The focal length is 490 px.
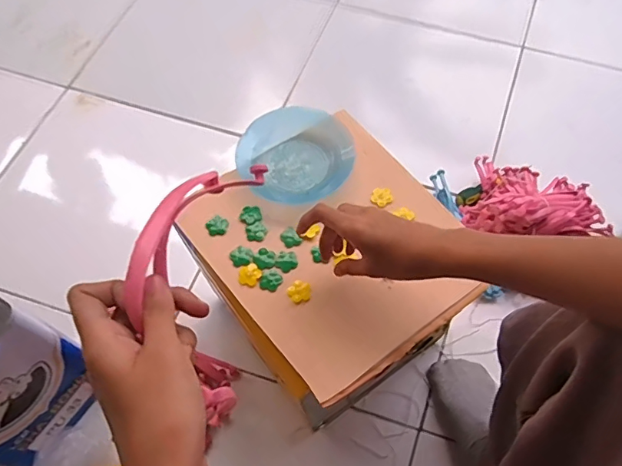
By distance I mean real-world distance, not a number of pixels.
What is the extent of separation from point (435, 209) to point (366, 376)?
7.84 inches

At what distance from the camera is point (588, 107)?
99.5cm

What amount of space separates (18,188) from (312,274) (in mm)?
620

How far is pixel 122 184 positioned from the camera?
3.151 ft

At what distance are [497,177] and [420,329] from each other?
16.14 inches

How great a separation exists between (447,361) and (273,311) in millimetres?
314

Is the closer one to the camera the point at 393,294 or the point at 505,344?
the point at 393,294

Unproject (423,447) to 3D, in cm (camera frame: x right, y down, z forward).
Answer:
(15.4, 29.3, 62.8)

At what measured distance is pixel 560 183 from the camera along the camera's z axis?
0.764 metres

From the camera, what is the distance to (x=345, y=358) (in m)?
0.459

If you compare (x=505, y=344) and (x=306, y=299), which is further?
(x=505, y=344)

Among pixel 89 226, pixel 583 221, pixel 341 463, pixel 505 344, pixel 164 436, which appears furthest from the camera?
pixel 89 226

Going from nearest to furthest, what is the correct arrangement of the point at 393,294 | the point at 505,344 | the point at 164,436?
1. the point at 164,436
2. the point at 393,294
3. the point at 505,344

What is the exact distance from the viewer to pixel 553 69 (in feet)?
3.282

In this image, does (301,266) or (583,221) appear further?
(583,221)

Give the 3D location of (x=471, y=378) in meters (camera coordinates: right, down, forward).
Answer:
(0.226, 0.203, 0.652)

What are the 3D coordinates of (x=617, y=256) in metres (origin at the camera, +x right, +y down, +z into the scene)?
(0.199, 0.015, 0.304)

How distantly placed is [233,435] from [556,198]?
0.578 metres

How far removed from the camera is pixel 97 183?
94.3 centimetres

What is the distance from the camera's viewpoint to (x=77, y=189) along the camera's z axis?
0.928m

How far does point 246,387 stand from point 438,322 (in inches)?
12.96

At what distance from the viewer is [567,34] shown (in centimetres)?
103.6

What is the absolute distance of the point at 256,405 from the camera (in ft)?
2.175
